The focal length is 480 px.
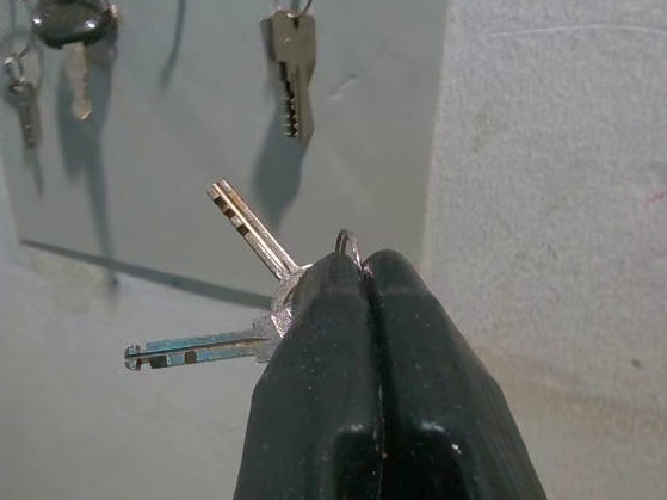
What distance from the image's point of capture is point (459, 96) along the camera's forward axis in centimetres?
20.0

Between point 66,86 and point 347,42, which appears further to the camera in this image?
point 66,86

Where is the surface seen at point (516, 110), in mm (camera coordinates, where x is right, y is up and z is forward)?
(73, 56, 195)

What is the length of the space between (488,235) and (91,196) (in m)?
0.237

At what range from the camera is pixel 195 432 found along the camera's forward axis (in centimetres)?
34.4

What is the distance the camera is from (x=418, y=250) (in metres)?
0.229

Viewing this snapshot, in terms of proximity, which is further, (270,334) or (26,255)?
(26,255)

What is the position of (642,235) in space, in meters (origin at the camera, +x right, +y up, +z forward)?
(0.122, 0.006, 0.193)

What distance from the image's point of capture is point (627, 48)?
0.574ft

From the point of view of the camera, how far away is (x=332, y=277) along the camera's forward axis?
83 mm

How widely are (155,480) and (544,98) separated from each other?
38.8 cm

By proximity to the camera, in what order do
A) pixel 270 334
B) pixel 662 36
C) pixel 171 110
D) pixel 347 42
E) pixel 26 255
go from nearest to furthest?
pixel 270 334, pixel 662 36, pixel 347 42, pixel 171 110, pixel 26 255

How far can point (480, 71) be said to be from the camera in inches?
7.65

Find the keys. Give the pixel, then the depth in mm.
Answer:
[260,238], 117 mm

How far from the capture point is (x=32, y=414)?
430 mm

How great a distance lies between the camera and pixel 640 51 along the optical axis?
0.570ft

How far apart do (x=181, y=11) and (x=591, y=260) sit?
0.218m

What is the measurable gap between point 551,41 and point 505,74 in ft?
0.063
